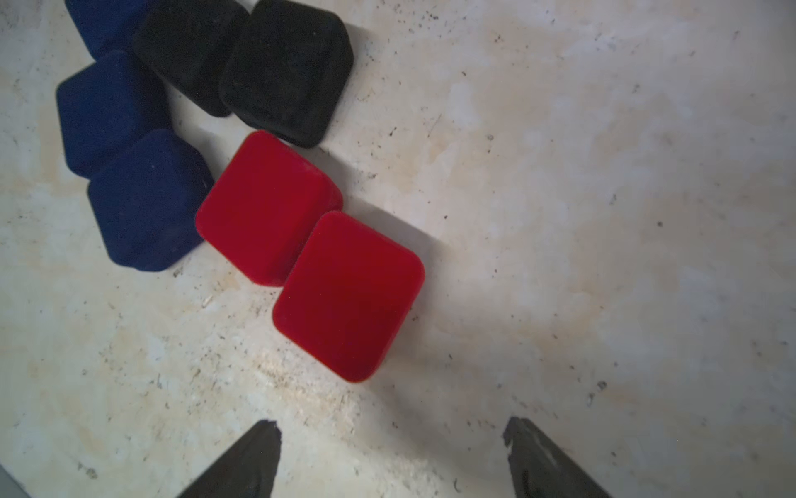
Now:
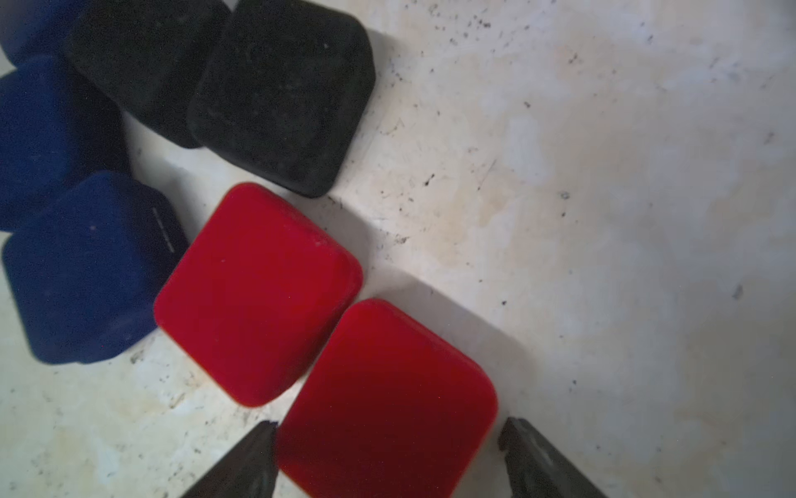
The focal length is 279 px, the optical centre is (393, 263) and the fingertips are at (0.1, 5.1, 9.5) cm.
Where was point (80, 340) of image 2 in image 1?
[143, 246]
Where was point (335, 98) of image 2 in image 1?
[321, 69]
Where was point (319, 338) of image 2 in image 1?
[309, 238]
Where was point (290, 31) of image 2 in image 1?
[290, 24]
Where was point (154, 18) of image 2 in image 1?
[196, 20]
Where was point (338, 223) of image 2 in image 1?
[325, 165]
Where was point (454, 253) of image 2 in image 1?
[410, 183]
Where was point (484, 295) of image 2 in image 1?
[431, 212]
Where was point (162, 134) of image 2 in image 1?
[200, 104]
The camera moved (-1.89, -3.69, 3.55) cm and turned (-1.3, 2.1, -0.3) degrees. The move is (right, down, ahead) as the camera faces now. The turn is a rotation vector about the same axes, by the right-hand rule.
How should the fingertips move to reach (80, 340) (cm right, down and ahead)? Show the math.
Match in image 1: (143, 246)
Lens distortion: small
Without the rotation = (143, 246) rotated by (1.3, -2.1, 0.3) degrees = (124, 238)
Parallax in y = 238 - 340 = -102 px
Pixels from centre = 238 - 263 = -25 px
Depth = (focal length * move down - pixels from centre * move ahead) / parallax = (279 * (-3.69) - (-25) * 3.55) / (-102) = (-1029.51 - (-88.75)) / (-102) = -940.76 / (-102) = 9.2 cm
Right of the camera ≈ -10.4 cm
Down from the camera ≈ 2.4 cm
Offset = (right, down, depth) - fingertips = (-10.4, 2.4, 9.2) - (0.1, 5.1, 9.5) = (-10.5, -2.7, -0.3) cm
Between the fingers? no
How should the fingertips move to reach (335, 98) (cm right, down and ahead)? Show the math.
Match in image 1: (321, 69)
Lens distortion: small, but non-square pixels can throw off triangulation
Estimated depth ≈ 9.2 cm
Right of the camera ≈ -1.9 cm
Down from the camera ≈ -5.1 cm
Offset = (right, down, depth) - fingertips = (-1.9, -5.1, 9.2) - (0.1, 5.1, 9.5) = (-2.0, -10.2, -0.3) cm
Between the fingers? no
